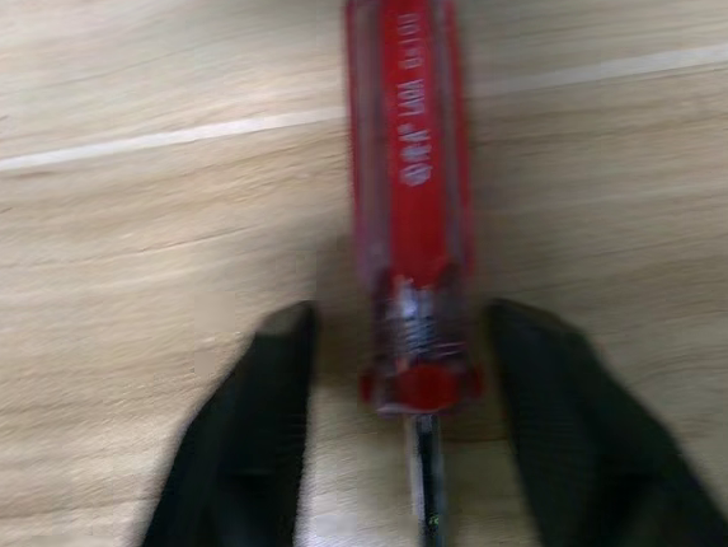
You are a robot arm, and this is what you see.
**Question:** From the surface at (x=41, y=260), how far is the surface at (x=548, y=9)?
**Answer:** 5 inches

**Question:** depth from camera for the surface at (x=114, y=285)
**Answer:** 5 inches

**Question:** Along the viewing direction, how far away is the surface at (x=155, y=34)?
**Answer:** 5 inches

**Question:** For the surface at (x=59, y=307) and the surface at (x=436, y=13), which is farther from the camera?
**Answer:** the surface at (x=59, y=307)

**Question:** Work out how far the surface at (x=59, y=307) is from the surface at (x=436, y=13).
**Answer:** 4 inches

**Question:** What's the depth to the surface at (x=548, y=9)?
**Answer:** 5 inches

**Question:** Guess how far the surface at (x=216, y=65) is from the lens.
**Answer:** 5 inches

**Question:** How far from the camera would you say the surface at (x=41, y=260) is?
**Answer:** 5 inches

